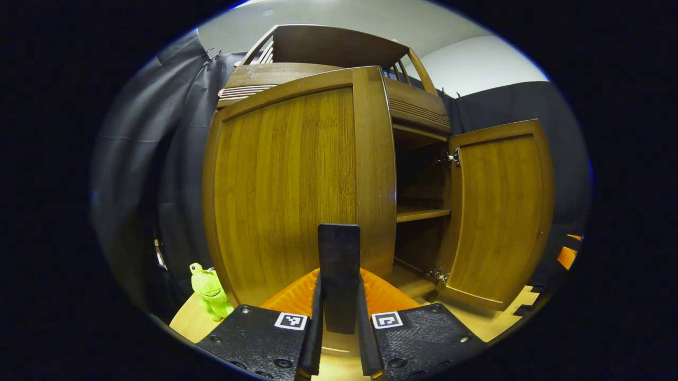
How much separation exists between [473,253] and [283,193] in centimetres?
44.4

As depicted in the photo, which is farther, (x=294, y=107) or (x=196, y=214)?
(x=196, y=214)

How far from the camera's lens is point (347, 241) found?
109mm

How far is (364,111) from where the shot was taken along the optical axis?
0.15 m

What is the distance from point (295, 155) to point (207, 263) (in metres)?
0.75

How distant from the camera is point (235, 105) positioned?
183 millimetres

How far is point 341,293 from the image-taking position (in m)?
0.11

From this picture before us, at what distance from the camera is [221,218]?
193mm

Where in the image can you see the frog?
(211, 291)

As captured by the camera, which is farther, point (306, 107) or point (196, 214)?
point (196, 214)

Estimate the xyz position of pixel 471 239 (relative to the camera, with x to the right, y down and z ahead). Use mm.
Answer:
(330, 131, 308)

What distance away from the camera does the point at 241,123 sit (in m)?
0.18

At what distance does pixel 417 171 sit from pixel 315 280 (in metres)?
0.54

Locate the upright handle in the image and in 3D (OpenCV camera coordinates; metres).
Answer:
[339, 275], at (0.001, 0.067, 0.108)

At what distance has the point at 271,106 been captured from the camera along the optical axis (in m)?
0.17

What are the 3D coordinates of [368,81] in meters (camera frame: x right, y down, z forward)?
(0.033, -0.138, 0.144)

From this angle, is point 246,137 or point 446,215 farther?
point 446,215

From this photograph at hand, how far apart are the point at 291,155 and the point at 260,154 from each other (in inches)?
1.71

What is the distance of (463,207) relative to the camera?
0.34m
